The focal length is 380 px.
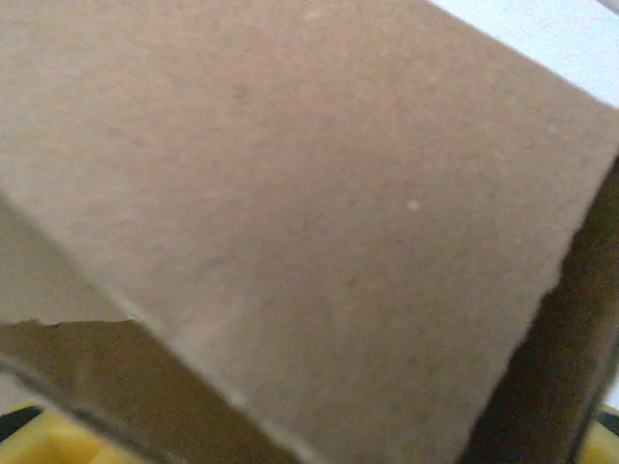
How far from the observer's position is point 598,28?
290 mm

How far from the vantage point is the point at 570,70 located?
0.272m
